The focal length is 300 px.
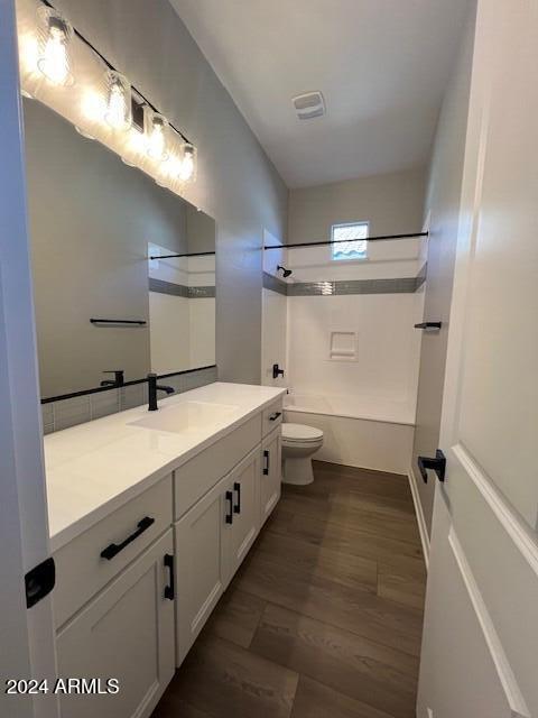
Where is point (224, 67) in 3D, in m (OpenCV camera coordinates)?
(-0.27, -1.79, 1.84)

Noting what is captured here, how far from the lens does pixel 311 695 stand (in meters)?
1.05

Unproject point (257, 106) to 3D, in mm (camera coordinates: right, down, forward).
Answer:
(-84, -1811, 2139)

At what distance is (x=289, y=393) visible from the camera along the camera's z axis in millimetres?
3508

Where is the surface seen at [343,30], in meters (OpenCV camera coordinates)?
(0.40, -1.76, 1.60)

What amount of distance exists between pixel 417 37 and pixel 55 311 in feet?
7.58

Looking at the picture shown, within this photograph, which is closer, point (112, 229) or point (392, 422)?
point (112, 229)

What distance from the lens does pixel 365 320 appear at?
3.30 meters

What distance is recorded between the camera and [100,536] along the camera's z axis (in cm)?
70

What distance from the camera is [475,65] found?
73cm

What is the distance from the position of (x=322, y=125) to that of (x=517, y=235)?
2.48 m

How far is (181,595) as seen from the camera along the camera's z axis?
1011 mm

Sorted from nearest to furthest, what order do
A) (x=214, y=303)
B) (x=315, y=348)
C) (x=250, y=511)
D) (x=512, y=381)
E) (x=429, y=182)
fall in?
1. (x=512, y=381)
2. (x=250, y=511)
3. (x=214, y=303)
4. (x=429, y=182)
5. (x=315, y=348)

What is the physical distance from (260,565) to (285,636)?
38 cm

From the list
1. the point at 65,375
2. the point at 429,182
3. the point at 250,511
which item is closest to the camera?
the point at 65,375

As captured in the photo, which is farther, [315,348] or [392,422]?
[315,348]

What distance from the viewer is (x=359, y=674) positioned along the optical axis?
112cm

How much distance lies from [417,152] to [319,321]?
1791 millimetres

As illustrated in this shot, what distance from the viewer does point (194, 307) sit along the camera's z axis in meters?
1.88

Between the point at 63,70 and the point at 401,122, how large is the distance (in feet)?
7.64

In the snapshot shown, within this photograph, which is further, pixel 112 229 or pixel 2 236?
pixel 112 229

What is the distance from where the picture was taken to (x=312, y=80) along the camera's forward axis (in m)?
1.92

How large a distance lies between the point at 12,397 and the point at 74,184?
1.15 meters
